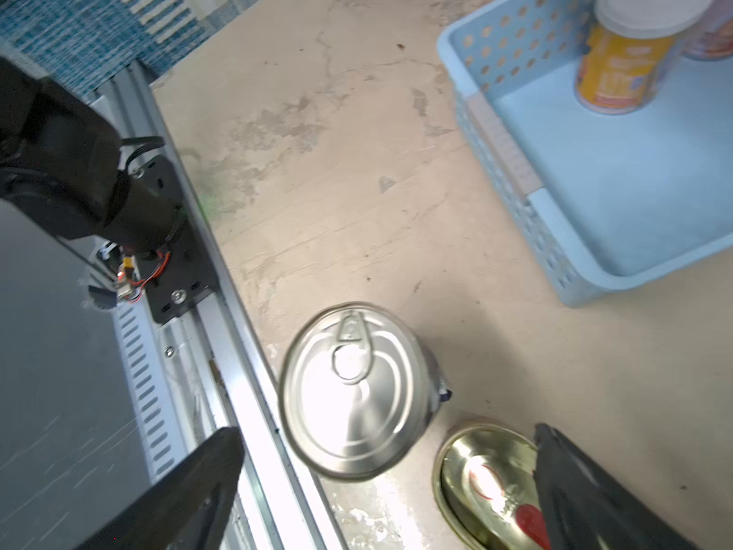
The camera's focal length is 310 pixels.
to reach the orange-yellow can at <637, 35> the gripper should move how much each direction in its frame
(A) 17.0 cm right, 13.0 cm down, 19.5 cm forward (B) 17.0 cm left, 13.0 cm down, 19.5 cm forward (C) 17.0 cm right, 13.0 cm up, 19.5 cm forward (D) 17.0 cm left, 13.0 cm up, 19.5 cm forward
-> C
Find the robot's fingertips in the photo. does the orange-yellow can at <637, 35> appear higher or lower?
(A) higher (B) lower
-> A
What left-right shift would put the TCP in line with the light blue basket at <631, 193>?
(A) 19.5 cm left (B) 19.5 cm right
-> B
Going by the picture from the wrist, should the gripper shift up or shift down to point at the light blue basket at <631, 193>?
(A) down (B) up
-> B
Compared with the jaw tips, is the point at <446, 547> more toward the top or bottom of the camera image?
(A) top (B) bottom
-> B
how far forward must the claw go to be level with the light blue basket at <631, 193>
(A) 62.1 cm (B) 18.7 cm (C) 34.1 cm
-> B
